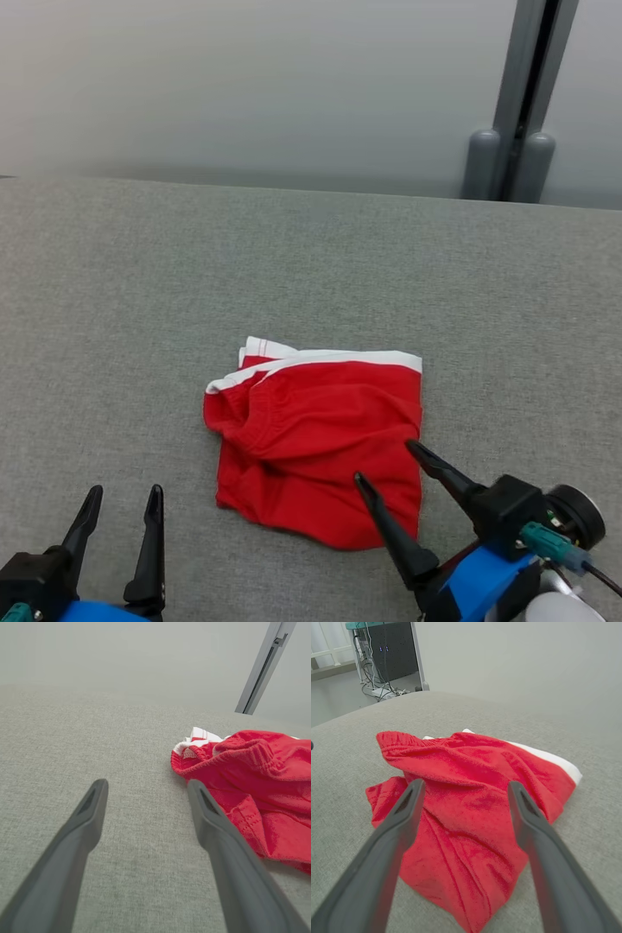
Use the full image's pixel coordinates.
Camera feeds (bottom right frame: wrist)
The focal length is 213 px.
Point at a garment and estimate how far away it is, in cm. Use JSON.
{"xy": [469, 803], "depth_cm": 14.9}
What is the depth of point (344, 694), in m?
2.013
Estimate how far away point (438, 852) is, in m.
0.142
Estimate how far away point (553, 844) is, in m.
0.070
